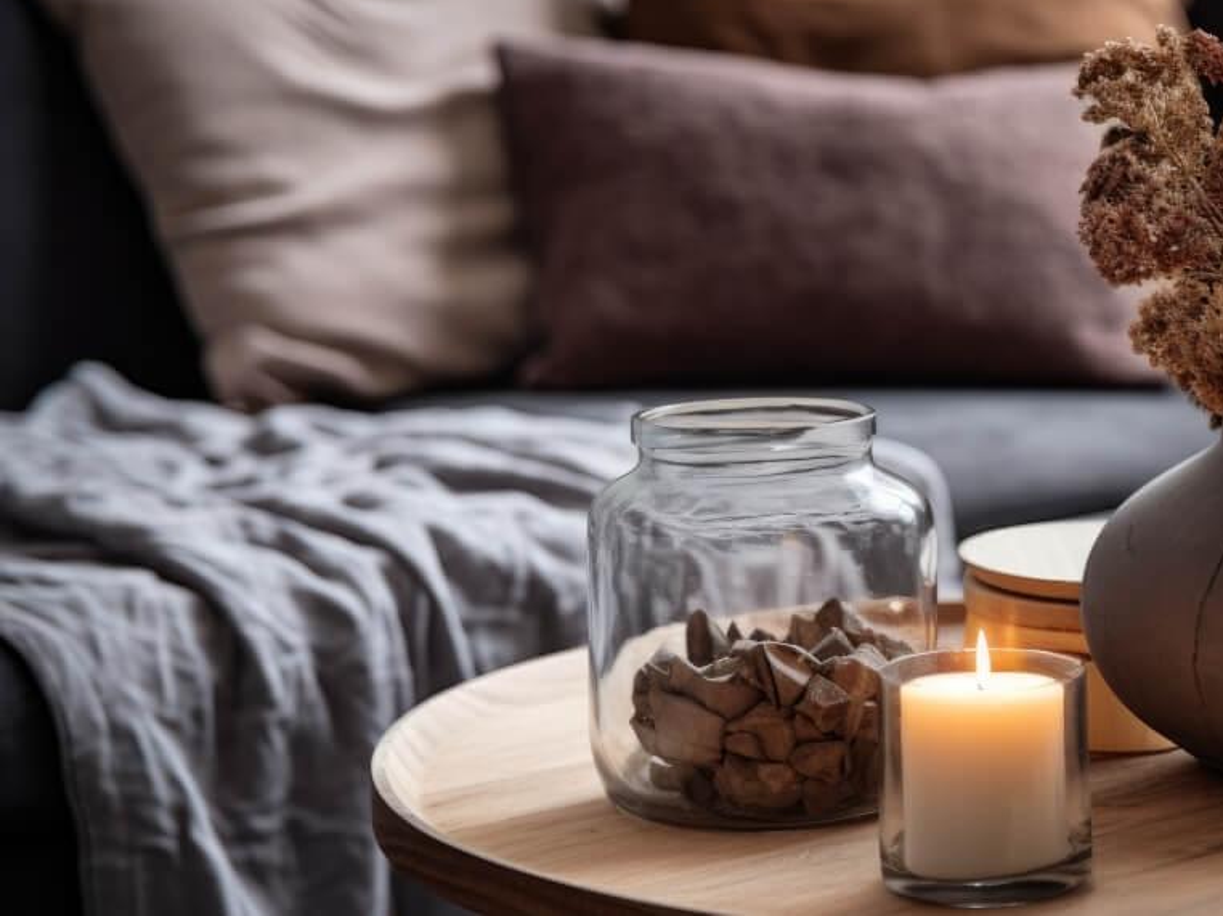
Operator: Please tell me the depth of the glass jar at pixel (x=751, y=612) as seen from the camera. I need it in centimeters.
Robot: 146.3
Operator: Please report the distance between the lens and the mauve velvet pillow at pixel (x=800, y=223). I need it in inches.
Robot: 103.0
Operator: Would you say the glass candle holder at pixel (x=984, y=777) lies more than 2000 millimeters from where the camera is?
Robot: no
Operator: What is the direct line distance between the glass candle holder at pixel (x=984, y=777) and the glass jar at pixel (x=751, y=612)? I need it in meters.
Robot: 0.216
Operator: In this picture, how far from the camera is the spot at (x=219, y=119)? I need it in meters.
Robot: 2.671
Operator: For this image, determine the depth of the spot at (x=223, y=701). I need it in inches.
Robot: 75.4
